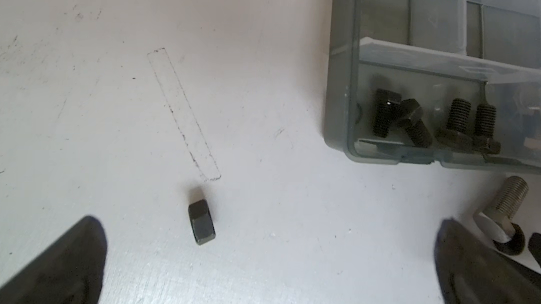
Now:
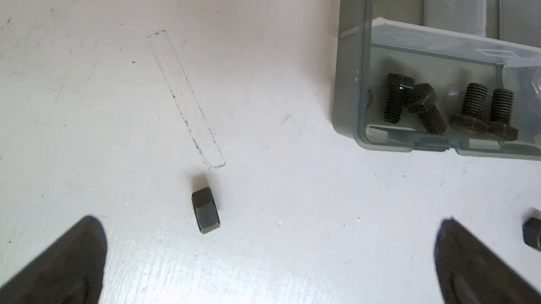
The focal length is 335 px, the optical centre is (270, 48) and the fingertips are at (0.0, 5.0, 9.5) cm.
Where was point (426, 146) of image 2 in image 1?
[413, 159]
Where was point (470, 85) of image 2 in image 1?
[455, 101]
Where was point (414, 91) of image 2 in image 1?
[401, 106]
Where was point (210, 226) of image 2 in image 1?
[205, 238]
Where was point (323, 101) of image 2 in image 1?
[315, 116]
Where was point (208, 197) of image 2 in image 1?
[204, 209]
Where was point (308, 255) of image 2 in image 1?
[301, 266]
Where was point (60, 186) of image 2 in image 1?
[61, 199]
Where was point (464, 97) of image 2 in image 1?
[449, 112]
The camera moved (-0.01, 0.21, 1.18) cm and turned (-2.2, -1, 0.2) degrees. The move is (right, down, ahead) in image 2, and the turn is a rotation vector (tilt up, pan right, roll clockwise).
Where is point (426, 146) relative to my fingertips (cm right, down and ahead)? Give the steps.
Match in image 1: (413, 159)
Lens distortion: small
With the camera's turn undone = (413, 159) rotated by (2.2, 1, -0.2) degrees = (419, 145)
Disparity in x = 419 - 426 = -7 px, too small to triangulate
Estimated depth ≈ 19.9 cm
Right of the camera ≈ 9.3 cm
Down from the camera ≈ 5.4 cm
Offset = (right, down, depth) - fingertips = (9.3, 5.4, 19.9) - (0.0, 5.0, 9.5) = (9.3, 0.4, 10.4) cm
If I closed now, would that point be between the fingertips? no
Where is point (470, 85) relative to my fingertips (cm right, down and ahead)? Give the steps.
Match in image 1: (455, 101)
Lens distortion: small
With the camera's turn undone = (455, 101) rotated by (2.2, 1, -0.2) degrees = (462, 88)
Disparity in x = 462 - 470 = -8 px, too small to triangulate
Estimated depth ≈ 25.1 cm
Right of the camera ≈ 15.0 cm
Down from the camera ≈ 2.6 cm
Offset = (right, down, depth) - fingertips = (15.0, 2.6, 25.1) - (0.0, 5.0, 9.5) = (15.0, -2.4, 15.6) cm
If I closed now, would that point be between the fingertips? no
